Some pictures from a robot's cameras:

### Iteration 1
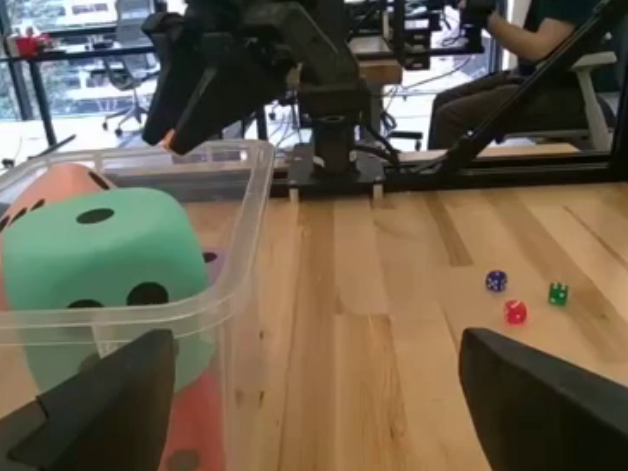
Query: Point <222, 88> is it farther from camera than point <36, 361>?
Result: yep

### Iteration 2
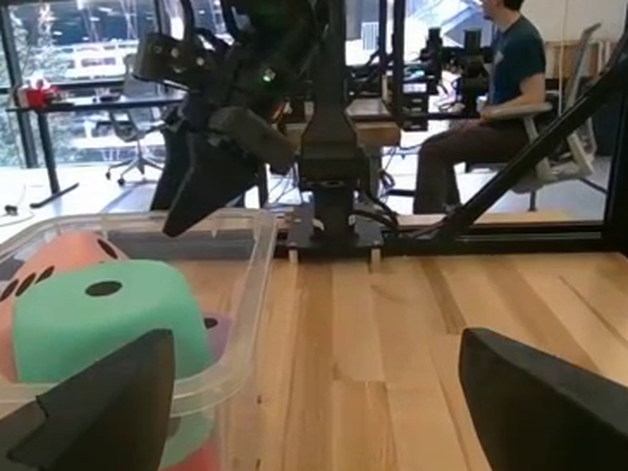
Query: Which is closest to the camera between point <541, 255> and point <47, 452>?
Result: point <47, 452>
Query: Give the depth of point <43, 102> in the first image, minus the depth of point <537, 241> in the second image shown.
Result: 327.6 centimetres
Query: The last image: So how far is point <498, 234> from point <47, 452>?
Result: 75.2 centimetres
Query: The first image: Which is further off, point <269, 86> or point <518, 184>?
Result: point <518, 184>
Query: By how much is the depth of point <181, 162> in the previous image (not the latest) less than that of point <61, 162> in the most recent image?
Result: 386.1 centimetres
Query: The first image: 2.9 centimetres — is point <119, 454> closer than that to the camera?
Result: nope
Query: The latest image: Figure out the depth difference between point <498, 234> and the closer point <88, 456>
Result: 69.4 centimetres
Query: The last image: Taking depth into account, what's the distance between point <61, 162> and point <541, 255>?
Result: 426.2 centimetres
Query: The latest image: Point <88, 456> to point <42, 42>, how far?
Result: 477.9 centimetres
